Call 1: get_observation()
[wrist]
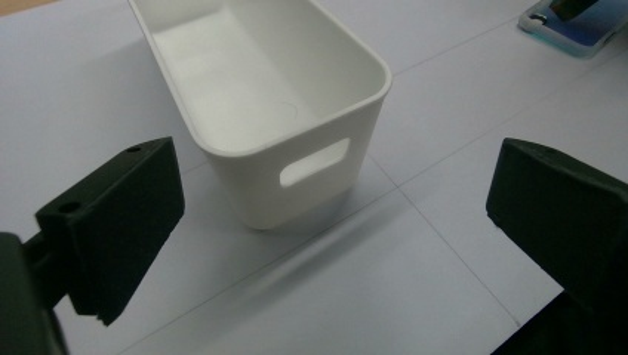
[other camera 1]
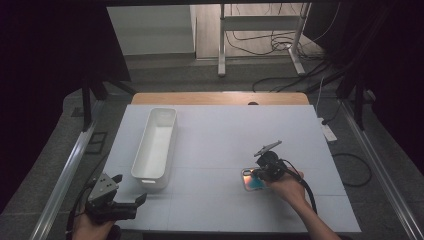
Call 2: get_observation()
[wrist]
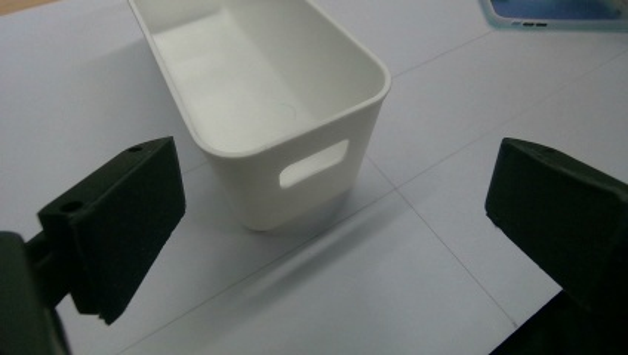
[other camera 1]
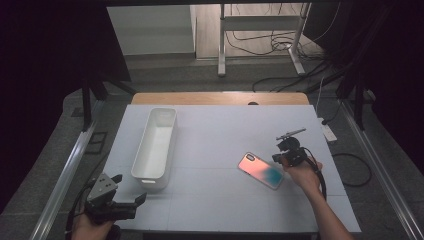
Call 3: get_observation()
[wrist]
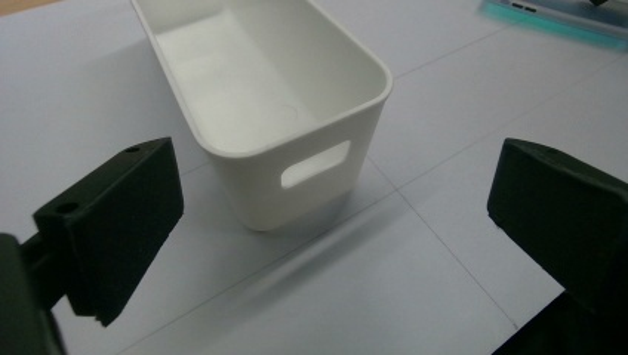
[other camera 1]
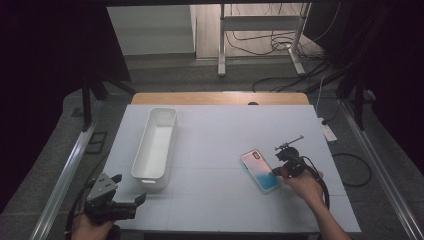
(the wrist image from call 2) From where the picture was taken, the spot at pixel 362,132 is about 165 mm away.
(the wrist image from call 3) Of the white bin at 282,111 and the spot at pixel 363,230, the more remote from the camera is the white bin at 282,111.
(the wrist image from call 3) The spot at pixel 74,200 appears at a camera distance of 60 mm.
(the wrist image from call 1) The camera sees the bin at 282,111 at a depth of 265 mm.
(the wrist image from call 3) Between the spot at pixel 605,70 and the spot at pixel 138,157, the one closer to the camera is the spot at pixel 138,157.
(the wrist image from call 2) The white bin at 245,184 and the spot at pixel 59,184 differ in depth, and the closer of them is the white bin at 245,184.
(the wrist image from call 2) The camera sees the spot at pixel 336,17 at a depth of 344 mm.
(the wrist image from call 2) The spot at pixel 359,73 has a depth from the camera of 175 mm.
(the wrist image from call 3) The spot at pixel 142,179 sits 75 mm from the camera.
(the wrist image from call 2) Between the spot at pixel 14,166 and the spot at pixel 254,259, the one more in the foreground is the spot at pixel 254,259.
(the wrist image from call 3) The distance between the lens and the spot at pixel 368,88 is 174 mm.
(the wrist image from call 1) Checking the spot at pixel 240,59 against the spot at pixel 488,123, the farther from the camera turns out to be the spot at pixel 240,59.
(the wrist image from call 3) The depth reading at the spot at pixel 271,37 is 274 mm.
